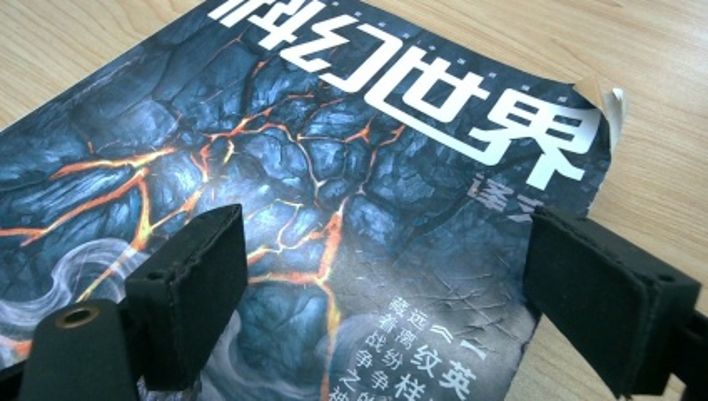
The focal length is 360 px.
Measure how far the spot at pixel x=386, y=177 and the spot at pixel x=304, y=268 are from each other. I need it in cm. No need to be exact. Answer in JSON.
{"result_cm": 4}
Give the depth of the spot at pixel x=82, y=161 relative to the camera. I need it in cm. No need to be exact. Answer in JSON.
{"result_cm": 13}
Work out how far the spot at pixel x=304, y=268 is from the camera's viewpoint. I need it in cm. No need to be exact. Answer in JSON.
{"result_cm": 11}
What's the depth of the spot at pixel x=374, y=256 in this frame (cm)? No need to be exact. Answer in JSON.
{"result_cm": 11}
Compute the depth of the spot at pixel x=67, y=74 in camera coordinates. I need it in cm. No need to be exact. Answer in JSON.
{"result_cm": 18}
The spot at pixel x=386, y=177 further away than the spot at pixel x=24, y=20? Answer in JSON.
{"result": false}
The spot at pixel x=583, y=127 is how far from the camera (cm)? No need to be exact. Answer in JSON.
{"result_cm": 13}
